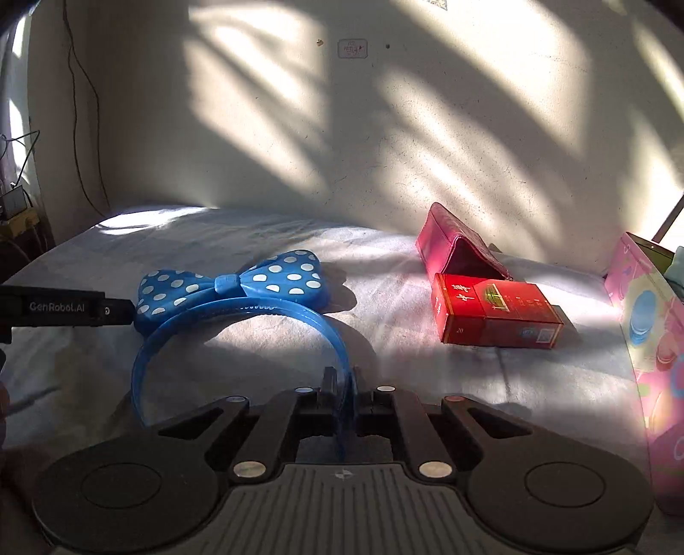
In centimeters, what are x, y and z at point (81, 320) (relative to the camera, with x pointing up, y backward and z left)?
(-1.0, -12.5, 14.1)

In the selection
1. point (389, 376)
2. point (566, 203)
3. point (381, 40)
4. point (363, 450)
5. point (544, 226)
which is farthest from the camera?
point (544, 226)

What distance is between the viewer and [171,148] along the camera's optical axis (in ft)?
1.321

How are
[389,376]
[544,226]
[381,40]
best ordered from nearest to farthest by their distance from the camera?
[389,376]
[381,40]
[544,226]

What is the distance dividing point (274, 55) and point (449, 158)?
0.790ft

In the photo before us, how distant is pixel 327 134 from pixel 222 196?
192 millimetres

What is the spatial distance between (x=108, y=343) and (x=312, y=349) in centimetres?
15.8

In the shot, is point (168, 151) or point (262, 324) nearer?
point (262, 324)

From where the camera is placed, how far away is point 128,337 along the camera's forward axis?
195mm

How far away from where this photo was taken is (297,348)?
195 mm

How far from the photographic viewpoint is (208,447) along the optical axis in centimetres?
6.1

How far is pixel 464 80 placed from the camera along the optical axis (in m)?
0.247

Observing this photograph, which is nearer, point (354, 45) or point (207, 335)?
point (207, 335)

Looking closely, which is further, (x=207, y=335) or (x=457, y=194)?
(x=457, y=194)

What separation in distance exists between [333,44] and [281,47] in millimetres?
66

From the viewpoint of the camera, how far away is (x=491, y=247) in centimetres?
34.2

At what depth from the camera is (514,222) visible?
0.316 m

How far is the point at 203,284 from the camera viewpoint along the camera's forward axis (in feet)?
0.674

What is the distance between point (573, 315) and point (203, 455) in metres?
0.289

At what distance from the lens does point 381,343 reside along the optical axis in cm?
20.1

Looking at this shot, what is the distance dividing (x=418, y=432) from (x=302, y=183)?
36.4cm

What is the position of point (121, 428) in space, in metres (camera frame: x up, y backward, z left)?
(-0.070, -0.134, 0.125)

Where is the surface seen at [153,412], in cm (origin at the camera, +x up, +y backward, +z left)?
(-6.2, -14.7, 10.8)
